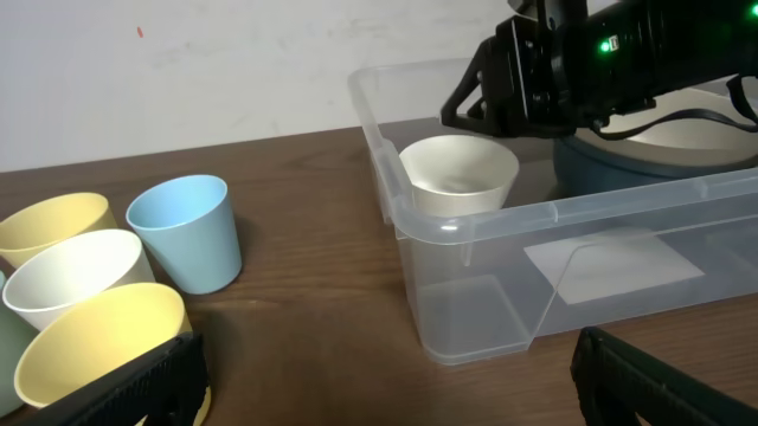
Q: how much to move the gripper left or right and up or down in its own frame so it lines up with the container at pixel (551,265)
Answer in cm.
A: 9.6 centimeters to the right / 4.9 centimeters down.
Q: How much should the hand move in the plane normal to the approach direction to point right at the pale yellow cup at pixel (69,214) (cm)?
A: 26.3 centimeters to the left / 7.0 centimeters down.
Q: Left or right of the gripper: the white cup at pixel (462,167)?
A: Right.
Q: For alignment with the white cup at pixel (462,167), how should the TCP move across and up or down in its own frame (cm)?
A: 9.0 centimeters to the right / 7.0 centimeters down.
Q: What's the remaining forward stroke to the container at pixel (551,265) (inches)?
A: About 4.3 inches.
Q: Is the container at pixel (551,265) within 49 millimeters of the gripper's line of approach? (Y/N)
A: N.
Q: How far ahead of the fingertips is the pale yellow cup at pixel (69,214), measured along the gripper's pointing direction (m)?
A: About 0.217 meters.
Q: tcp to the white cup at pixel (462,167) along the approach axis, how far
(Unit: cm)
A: About 33.8 centimeters.
